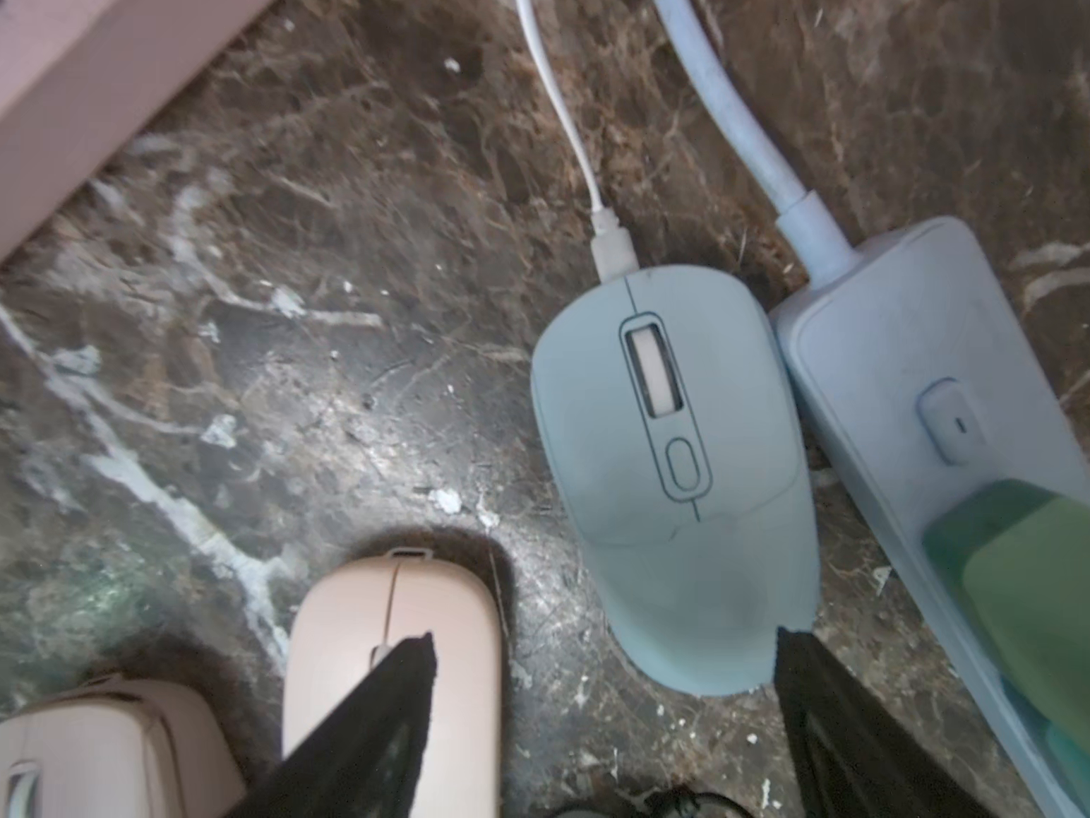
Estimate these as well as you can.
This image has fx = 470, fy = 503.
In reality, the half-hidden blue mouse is 5.4 cm wide.
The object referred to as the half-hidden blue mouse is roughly 9.1 cm long.
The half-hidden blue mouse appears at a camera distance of 10.2 cm.
